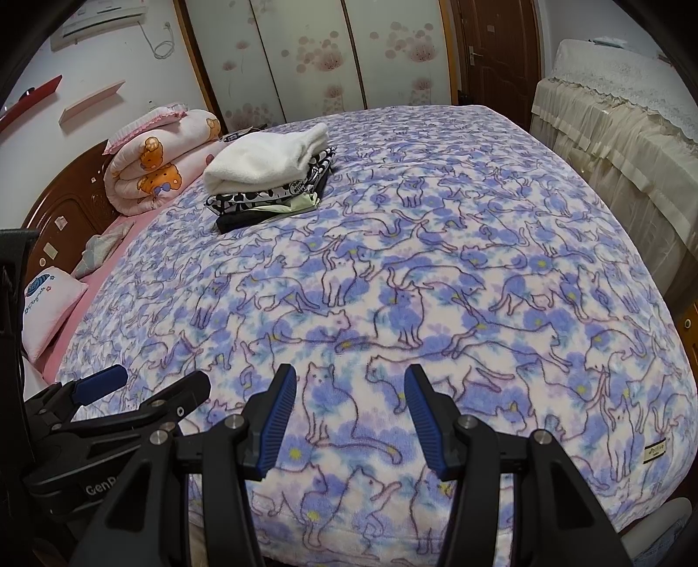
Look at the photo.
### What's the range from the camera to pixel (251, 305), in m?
0.411

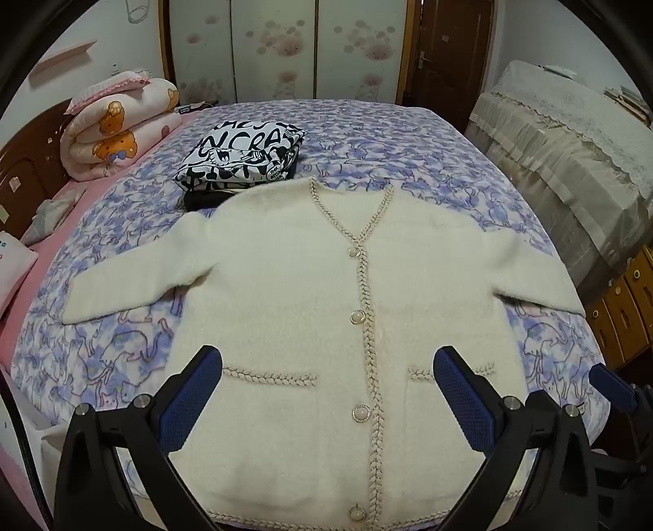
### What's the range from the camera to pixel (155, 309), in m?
0.355

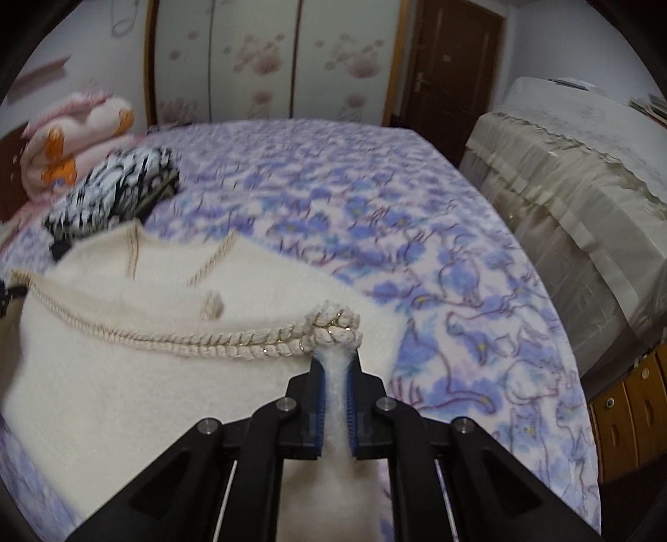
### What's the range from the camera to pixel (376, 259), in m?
0.346

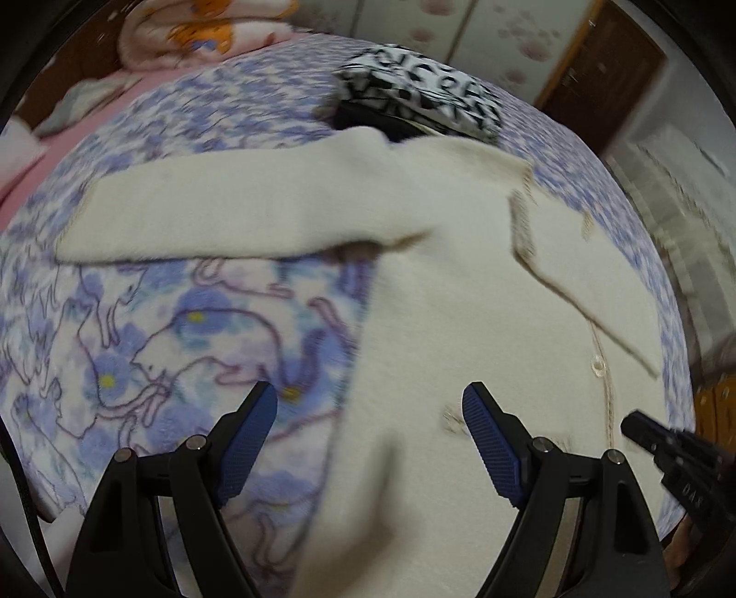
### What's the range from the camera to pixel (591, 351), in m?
0.256

